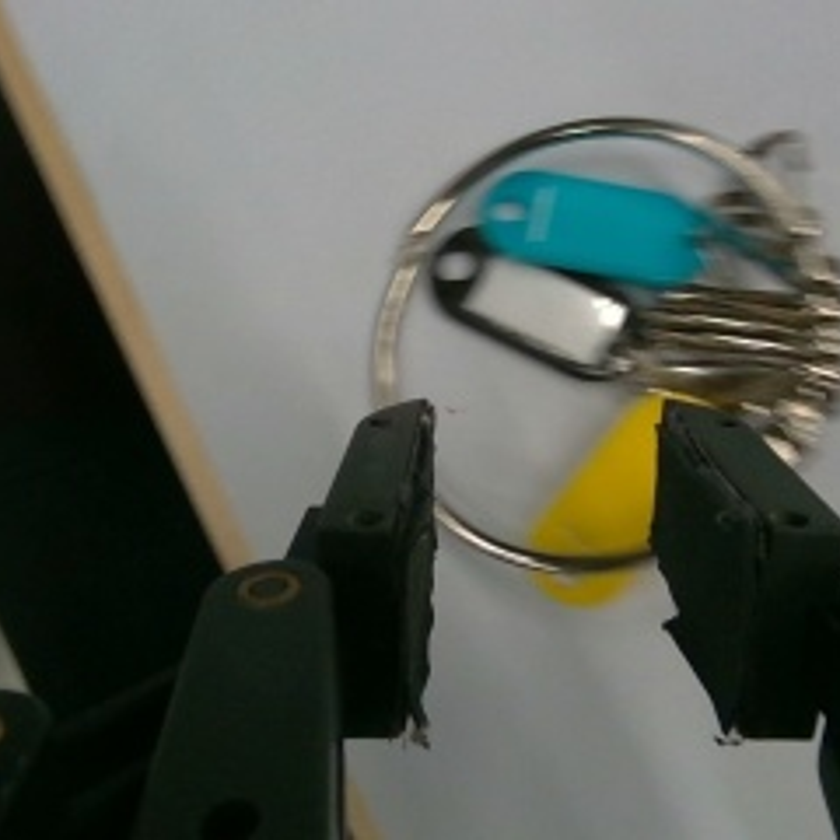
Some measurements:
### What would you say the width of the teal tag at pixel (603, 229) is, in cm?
roughly 2.0 cm

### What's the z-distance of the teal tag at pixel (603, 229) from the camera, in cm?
It's roughly 15.8 cm from the lens.

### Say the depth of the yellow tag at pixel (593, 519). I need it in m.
That's 0.151 m.

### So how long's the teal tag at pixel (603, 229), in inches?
It measures roughly 1.8 in.

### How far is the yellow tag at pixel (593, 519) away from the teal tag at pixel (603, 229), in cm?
Somewhere around 6.0 cm.

